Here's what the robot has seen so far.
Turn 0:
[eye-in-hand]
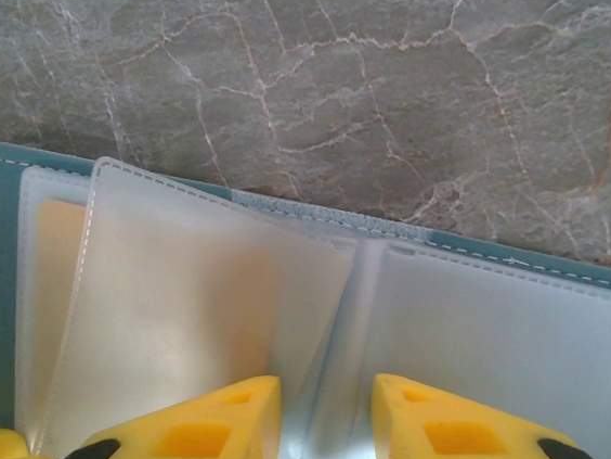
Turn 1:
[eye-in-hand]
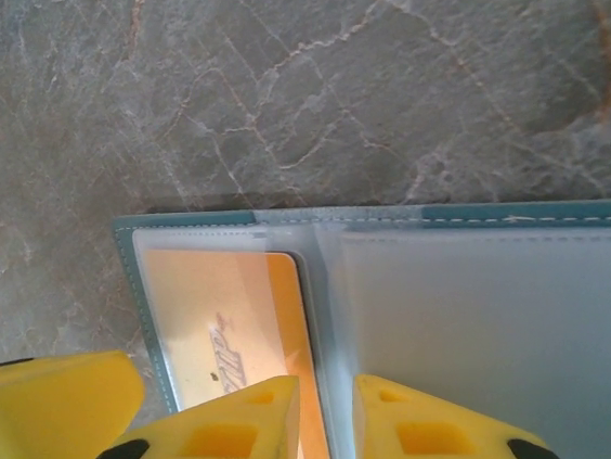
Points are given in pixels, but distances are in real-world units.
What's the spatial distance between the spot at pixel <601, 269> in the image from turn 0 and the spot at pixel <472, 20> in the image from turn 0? A straight line from the spot at pixel <601, 269> in the image from turn 0 to the spot at pixel <472, 20> in the image from turn 0 would be 0.056 m long.
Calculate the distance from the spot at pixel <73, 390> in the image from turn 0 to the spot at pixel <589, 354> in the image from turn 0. The estimated distance from the spot at pixel <589, 354> in the image from turn 0 to the spot at pixel <73, 390> in the image from turn 0 is 0.112 m.
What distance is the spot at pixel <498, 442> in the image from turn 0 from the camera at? The z-distance from the camera to the spot at pixel <498, 442> in the image from turn 0 is 0.062 m.
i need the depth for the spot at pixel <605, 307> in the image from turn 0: The distance from the camera to the spot at pixel <605, 307> in the image from turn 0 comes out to 0.079 m.
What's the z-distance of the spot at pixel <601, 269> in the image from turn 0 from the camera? Looking through the camera, the spot at pixel <601, 269> in the image from turn 0 is about 0.081 m away.
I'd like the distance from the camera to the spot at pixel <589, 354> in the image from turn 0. The distance from the camera to the spot at pixel <589, 354> in the image from turn 0 is 0.080 m.
